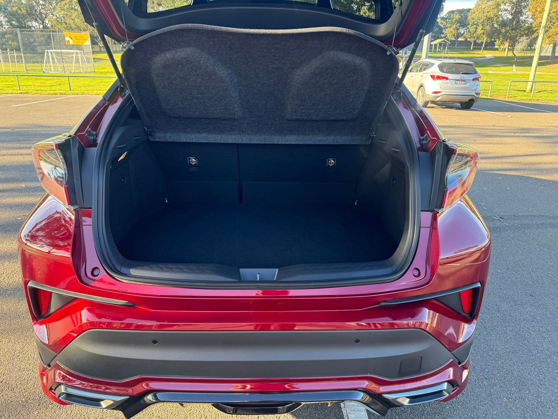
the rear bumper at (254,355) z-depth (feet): 5.7
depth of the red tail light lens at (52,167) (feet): 6.0
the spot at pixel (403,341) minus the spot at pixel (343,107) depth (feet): -2.1
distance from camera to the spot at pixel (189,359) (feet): 5.6
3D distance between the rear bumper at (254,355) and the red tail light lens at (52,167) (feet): 3.5
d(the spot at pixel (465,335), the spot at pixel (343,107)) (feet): 4.0
